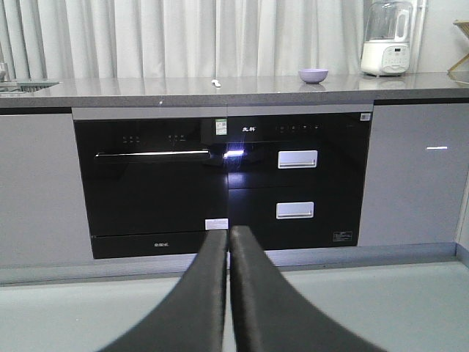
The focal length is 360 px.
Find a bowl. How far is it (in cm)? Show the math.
Position in the image: (313, 76)
Edges: (300, 75), (326, 75)
Size in the image = 326 − 300 = 26 px
Real size ≈ 11.3 cm
Distance from the camera = focal length × real size / size in the image = 360 × 11.3 / 26 = 156.5 cm
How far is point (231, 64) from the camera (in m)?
1.981
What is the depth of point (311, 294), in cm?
150.9
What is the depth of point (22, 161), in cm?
140.8
